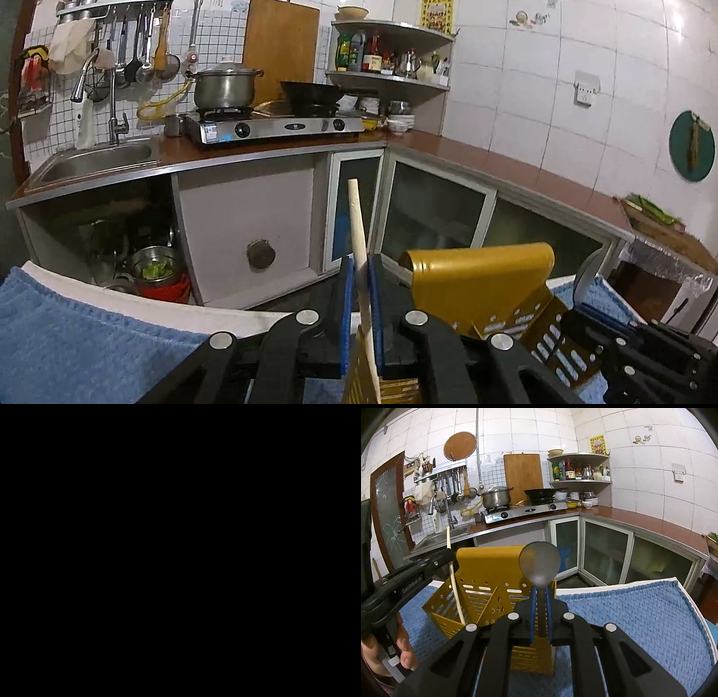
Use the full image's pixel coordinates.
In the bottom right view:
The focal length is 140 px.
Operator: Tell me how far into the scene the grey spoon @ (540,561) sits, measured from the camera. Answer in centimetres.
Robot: Its depth is about 11 cm.
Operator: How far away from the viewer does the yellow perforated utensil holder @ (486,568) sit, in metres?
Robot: 0.15 m from the camera.
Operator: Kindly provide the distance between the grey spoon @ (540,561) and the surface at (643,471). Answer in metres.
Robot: They're about 1.50 m apart.
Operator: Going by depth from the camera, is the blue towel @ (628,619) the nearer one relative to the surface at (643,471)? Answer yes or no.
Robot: Yes
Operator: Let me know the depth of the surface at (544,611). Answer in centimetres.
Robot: The surface at (544,611) sits about 10 cm away.
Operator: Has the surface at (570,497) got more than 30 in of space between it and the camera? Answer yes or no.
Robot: Yes
